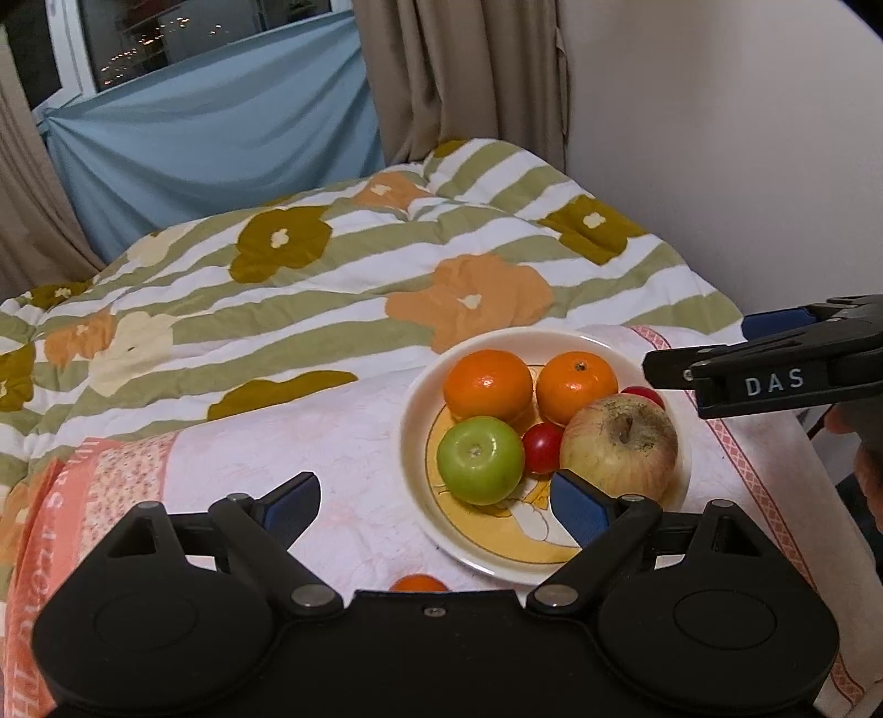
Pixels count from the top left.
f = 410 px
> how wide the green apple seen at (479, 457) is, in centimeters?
roughly 5.1 centimeters
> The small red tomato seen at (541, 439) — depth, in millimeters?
roughly 253 millimeters
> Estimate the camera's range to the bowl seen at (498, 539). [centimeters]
roughly 24.0 centimeters
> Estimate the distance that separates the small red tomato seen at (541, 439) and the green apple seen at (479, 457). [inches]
roughly 1.8 inches
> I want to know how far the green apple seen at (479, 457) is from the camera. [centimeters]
roughly 23.2 centimeters
